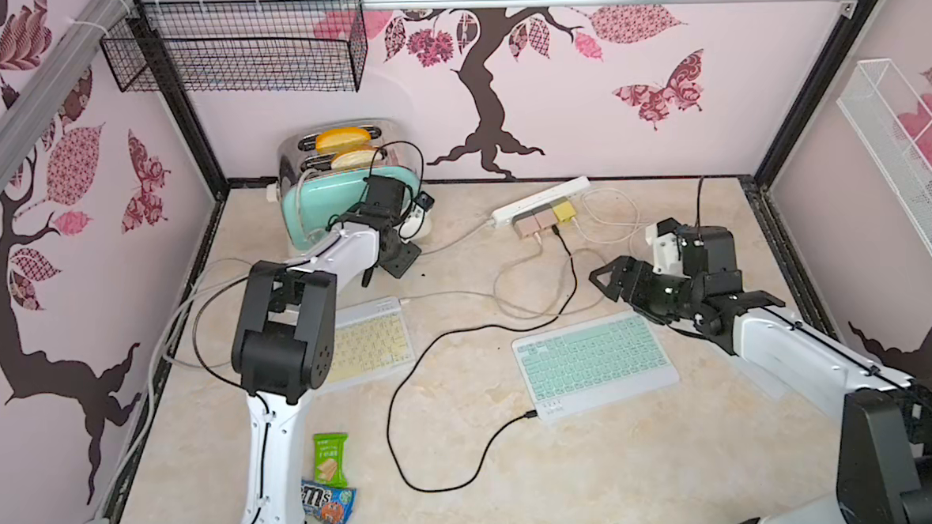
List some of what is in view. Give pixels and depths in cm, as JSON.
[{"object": "black charging cable", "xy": [563, 243], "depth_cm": 113.0}, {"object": "pink charger adapter", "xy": [529, 227], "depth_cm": 113.1}, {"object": "white power strip", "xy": [502, 218], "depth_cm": 113.0}, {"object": "green wireless keyboard", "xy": [567, 370], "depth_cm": 95.4}, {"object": "green snack packet", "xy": [330, 452], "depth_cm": 86.0}, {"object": "yellow bread slice", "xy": [340, 139], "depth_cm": 103.1}]
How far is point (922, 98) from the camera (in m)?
0.849
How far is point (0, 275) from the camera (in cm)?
69.6
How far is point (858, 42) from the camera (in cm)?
98.6
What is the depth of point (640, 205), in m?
1.190
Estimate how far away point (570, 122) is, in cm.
118.1
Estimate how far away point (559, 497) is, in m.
0.830
